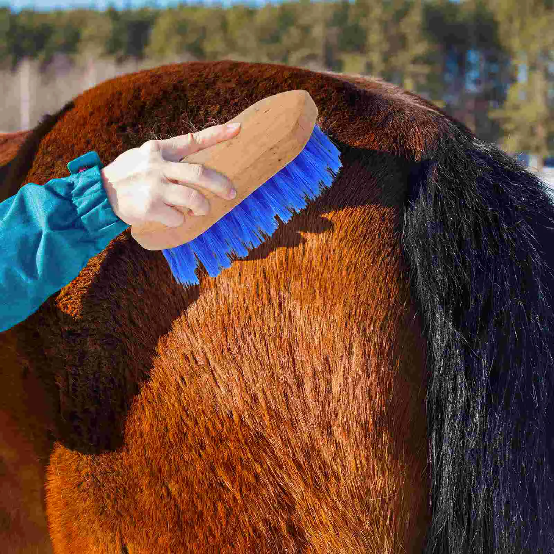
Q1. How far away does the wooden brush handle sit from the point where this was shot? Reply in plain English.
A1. 79.0cm.

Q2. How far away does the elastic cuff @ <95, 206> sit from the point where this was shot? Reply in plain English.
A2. 75.7cm.

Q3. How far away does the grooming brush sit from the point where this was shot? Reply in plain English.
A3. 80.8cm.

